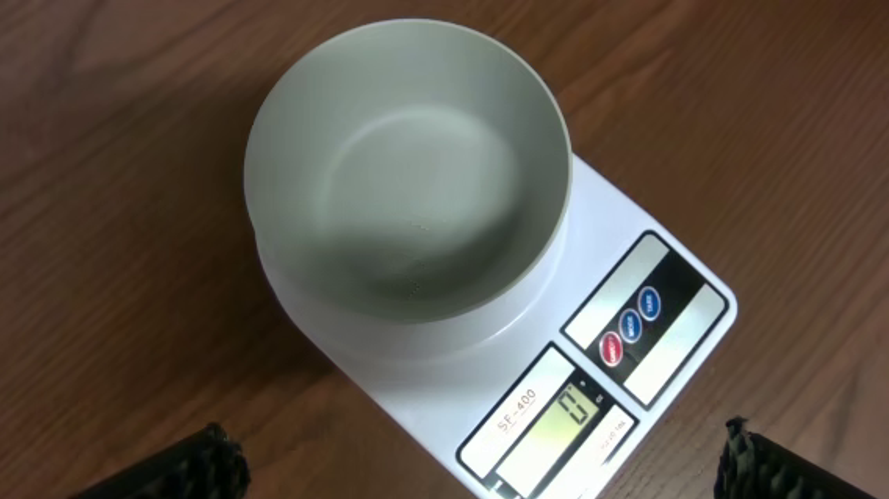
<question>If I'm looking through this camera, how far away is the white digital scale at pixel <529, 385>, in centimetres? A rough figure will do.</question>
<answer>Estimated at 23 cm.</answer>
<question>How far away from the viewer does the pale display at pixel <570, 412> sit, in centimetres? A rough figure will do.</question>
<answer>I'd say 23 cm.</answer>
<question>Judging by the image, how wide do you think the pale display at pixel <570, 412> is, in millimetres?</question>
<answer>Best guess: 17 mm.</answer>
